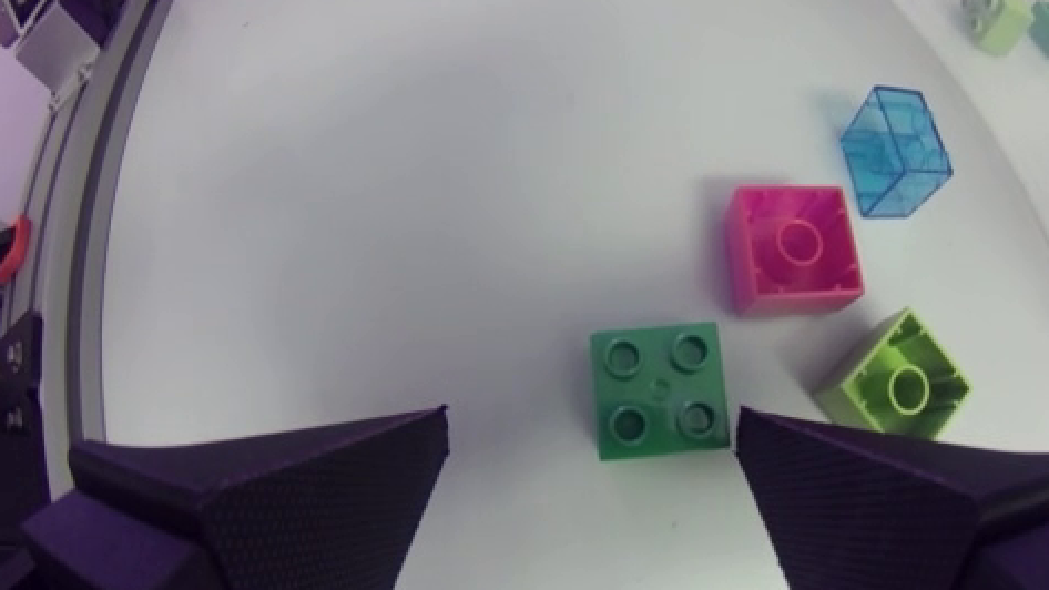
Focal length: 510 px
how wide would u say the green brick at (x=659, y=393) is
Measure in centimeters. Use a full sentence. The real width of the green brick at (x=659, y=393) is roughly 3.1cm.
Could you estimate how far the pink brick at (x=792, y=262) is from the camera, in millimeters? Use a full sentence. Looking through the camera, the pink brick at (x=792, y=262) is about 123mm away.
